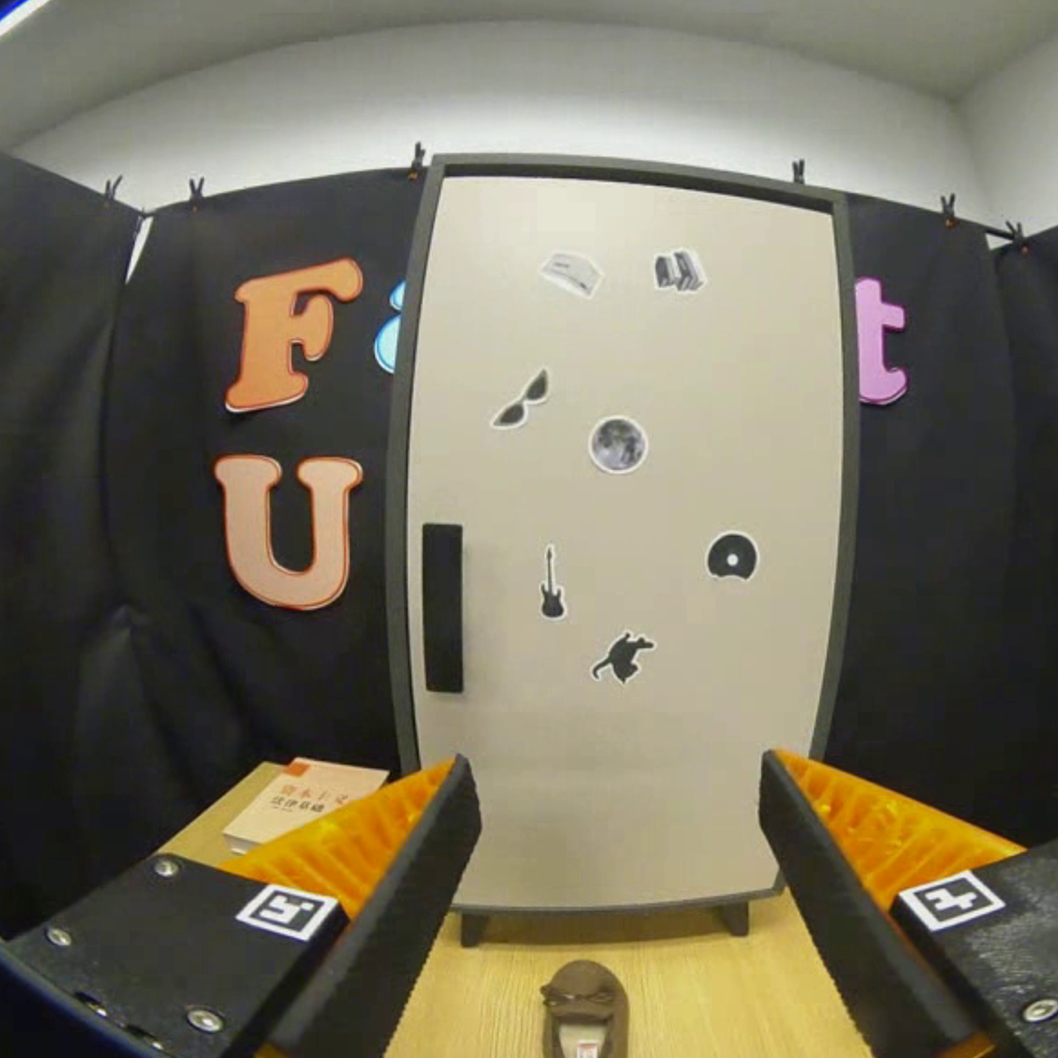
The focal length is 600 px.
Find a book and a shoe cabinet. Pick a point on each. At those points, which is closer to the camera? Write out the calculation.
Book: at (306, 798), depth ≈ 65.0 cm
Shoe cabinet: at (623, 530), depth ≈ 44.1 cm
Comparison: 44.1 < 65.0
Answer: shoe cabinet
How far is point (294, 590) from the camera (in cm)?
91.9
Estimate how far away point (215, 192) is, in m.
0.908
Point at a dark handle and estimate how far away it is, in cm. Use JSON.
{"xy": [443, 609], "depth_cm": 40.2}
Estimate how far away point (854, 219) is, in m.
1.058
